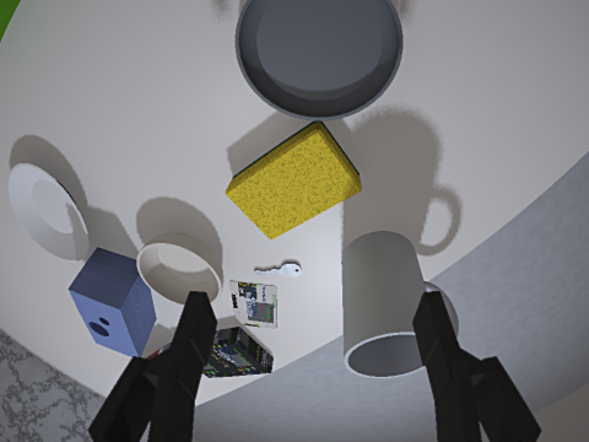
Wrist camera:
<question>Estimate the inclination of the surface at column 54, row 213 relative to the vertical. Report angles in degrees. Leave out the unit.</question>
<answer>90</answer>
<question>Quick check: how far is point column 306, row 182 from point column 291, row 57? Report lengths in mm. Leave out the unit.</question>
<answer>90</answer>
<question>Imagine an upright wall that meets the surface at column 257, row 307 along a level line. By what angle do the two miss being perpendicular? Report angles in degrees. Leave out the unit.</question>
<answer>0</answer>
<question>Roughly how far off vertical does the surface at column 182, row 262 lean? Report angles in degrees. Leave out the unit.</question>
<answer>90</answer>
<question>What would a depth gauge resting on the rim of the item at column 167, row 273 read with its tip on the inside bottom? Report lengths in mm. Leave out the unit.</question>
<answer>27</answer>
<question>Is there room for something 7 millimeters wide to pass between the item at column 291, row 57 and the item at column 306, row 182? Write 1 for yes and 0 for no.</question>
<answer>0</answer>
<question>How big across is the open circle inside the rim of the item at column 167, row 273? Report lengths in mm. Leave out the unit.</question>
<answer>89</answer>
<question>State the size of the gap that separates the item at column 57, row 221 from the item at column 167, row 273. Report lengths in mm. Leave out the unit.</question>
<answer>68</answer>
